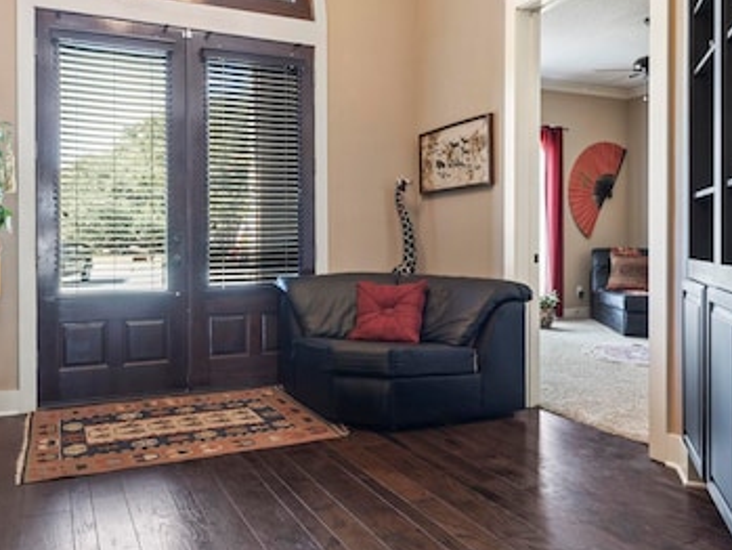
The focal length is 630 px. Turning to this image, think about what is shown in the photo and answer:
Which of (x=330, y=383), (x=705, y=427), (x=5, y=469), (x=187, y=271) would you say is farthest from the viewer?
(x=187, y=271)

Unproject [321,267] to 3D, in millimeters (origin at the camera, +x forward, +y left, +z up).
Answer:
(4791, 347, 63)

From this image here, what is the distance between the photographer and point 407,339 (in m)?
3.85

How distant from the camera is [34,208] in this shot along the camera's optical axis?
3.80 m

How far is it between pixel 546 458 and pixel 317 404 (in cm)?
131

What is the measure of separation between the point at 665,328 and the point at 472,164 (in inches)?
69.7

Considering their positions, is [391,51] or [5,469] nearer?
[5,469]

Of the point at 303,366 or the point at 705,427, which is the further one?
the point at 303,366

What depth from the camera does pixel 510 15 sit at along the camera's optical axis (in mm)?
3962

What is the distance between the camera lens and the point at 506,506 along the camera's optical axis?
259 centimetres

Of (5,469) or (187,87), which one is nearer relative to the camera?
(5,469)

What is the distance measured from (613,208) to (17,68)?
720 cm

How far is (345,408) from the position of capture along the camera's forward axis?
3565 millimetres

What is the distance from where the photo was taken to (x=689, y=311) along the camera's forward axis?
266cm

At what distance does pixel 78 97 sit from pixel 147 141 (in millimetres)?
512

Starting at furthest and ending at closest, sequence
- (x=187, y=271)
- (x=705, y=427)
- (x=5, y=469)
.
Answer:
(x=187, y=271), (x=5, y=469), (x=705, y=427)

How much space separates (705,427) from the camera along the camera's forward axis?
8.03ft

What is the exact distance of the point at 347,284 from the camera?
4294mm

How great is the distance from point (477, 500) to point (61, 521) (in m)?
1.61

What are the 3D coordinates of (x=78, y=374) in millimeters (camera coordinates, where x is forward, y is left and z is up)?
(4034, 1871, -641)

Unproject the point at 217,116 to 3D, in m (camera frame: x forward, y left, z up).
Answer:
(4.38, 1.07, 1.13)

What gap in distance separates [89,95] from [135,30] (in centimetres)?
54

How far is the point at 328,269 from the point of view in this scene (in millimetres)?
4826
